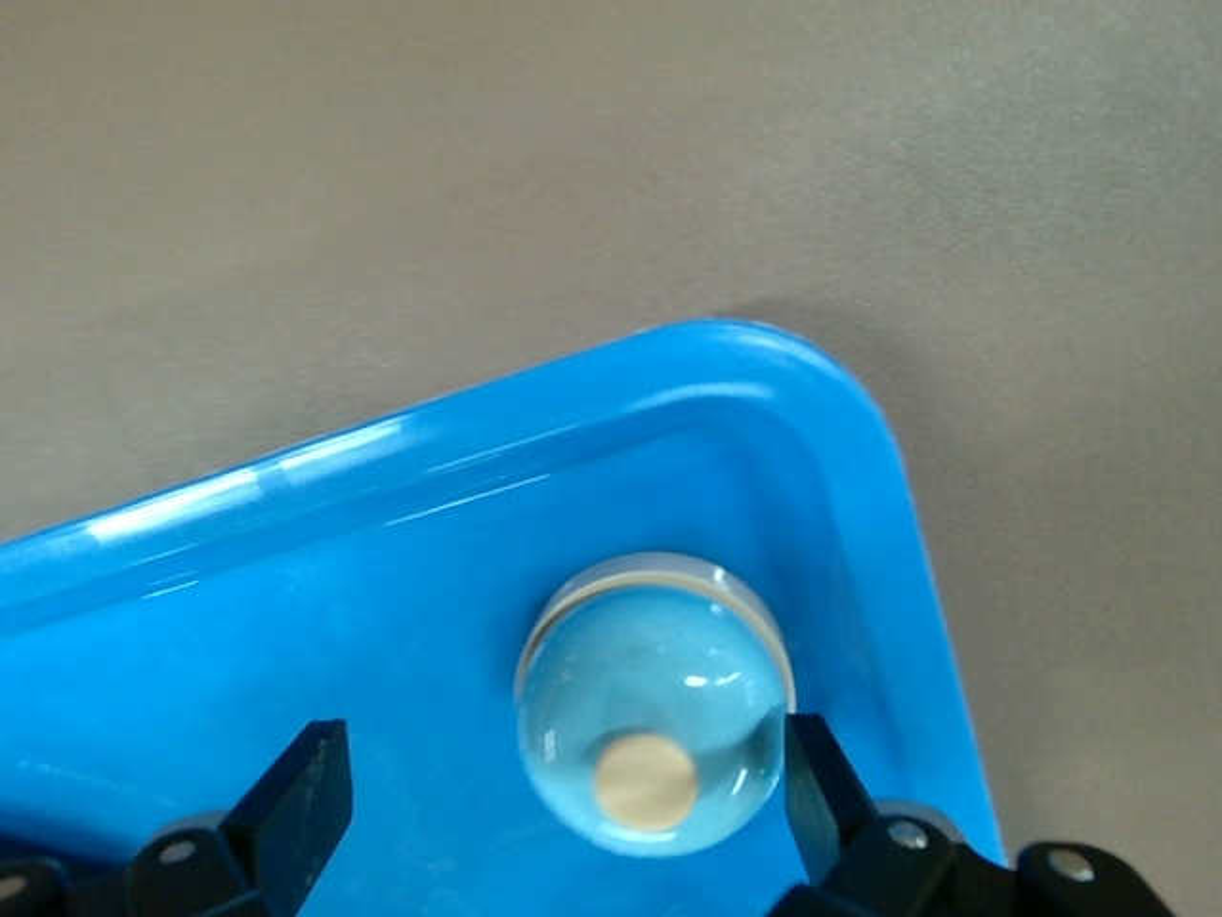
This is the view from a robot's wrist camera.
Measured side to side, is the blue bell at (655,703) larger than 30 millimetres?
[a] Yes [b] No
[a]
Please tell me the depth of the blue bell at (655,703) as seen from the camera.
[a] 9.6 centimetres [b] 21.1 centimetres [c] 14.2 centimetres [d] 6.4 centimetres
[c]
